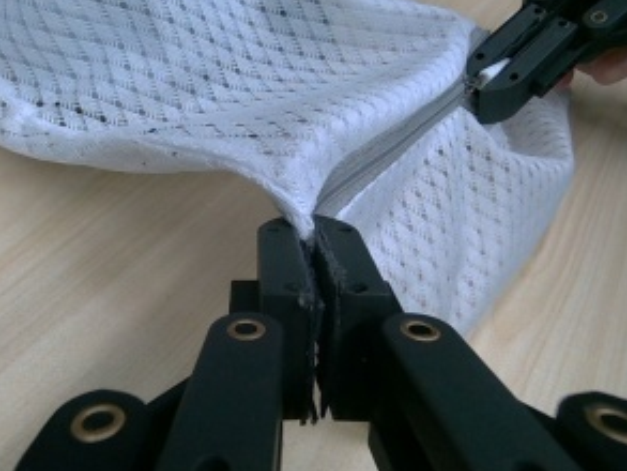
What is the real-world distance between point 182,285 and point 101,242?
3.2 centimetres

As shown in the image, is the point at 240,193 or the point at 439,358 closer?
the point at 439,358

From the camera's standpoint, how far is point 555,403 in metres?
0.174

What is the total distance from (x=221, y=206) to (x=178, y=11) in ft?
0.275

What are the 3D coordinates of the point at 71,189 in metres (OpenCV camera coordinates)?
(-0.087, -0.017, 0.158)

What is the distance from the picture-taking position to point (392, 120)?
0.153 metres

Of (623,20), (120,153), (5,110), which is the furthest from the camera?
(623,20)

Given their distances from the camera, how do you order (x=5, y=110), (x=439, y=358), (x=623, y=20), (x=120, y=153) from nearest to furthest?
(x=439, y=358)
(x=120, y=153)
(x=5, y=110)
(x=623, y=20)

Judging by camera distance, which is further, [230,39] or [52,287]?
[230,39]

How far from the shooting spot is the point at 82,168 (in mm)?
165

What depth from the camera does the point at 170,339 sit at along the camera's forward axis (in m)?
0.140

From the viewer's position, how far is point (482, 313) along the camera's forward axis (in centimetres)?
18.3

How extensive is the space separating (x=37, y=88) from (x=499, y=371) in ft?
0.653

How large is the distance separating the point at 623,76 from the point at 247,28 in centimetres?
16.1

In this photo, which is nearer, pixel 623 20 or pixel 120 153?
pixel 120 153

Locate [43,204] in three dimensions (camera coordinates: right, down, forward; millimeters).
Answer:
(-94, -11, 151)

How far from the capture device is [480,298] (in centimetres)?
17.7

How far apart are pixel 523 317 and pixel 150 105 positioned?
0.170 meters

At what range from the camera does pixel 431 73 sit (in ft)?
0.577

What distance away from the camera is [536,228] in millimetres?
199

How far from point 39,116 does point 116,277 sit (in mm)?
66

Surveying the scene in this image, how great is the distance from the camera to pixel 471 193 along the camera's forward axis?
7.03 inches

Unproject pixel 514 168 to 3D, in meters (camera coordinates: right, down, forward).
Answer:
(0.076, -0.026, 0.185)
